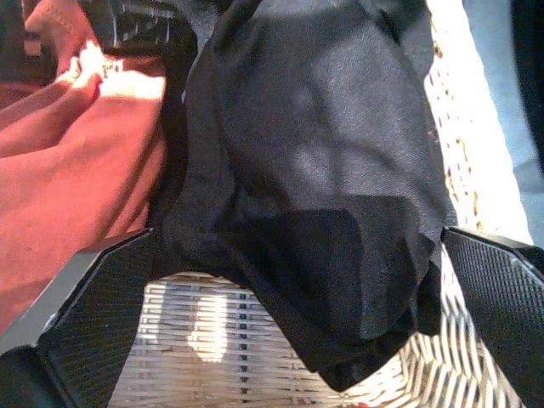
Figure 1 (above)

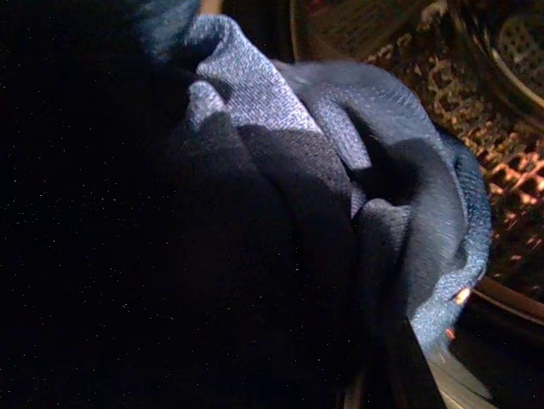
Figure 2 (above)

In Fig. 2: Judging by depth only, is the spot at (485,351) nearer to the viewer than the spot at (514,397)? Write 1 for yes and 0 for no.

0

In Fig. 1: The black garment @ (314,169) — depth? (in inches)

4.9 inches.

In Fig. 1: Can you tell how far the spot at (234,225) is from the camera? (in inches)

5.5 inches.

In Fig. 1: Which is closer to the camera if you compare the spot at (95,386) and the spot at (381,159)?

The spot at (95,386).

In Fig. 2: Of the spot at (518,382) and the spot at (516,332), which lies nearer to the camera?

The spot at (518,382).

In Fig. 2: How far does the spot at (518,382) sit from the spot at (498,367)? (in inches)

0.7 inches.

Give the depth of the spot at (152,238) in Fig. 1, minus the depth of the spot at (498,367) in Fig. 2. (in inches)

-4.9 inches.

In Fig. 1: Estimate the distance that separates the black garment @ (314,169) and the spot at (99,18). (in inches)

4.4 inches.

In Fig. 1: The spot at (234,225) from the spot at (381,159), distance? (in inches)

2.5 inches.

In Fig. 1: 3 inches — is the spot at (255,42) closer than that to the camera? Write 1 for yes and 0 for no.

0

